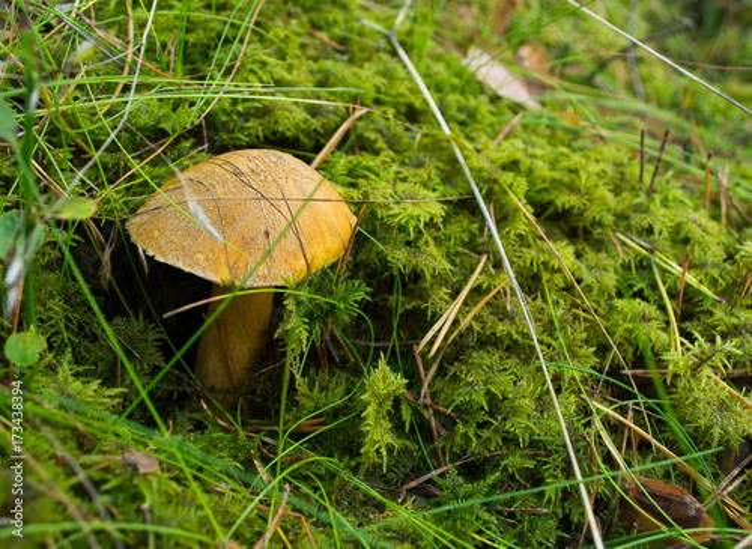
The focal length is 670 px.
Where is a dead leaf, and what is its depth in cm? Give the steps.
Pixel: (498, 78)
Endpoints: (468, 53), (537, 109)
Span in the image = √((537 - 468)² + (109 - 53)²) = 89 px
Physical span ≈ 3.9 cm
Depth = focal length × physical span / span in the image = 670 × 3.9 / 89 = 29.4 cm
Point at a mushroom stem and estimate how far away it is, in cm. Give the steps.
Pixel: (233, 342)
Endpoints: (215, 397), (248, 294)
Span in the image = √((248 - 215)² + (397 - 294)²) = 108 px
Physical span ≈ 3.4 cm
Depth = focal length × physical span / span in the image = 670 × 3.4 / 108 = 21.1 cm
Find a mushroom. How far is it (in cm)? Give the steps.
Pixel: (242, 244)
Endpoints: (206, 385), (269, 151)
Span in the image = √((269 - 206)² + (385 - 151)²) = 242 px
Physical span ≈ 6.3 cm
Depth = focal length × physical span / span in the image = 670 × 6.3 / 242 = 17.4 cm
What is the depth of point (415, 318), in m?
0.217
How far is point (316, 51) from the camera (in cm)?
26.0
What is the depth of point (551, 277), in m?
0.224
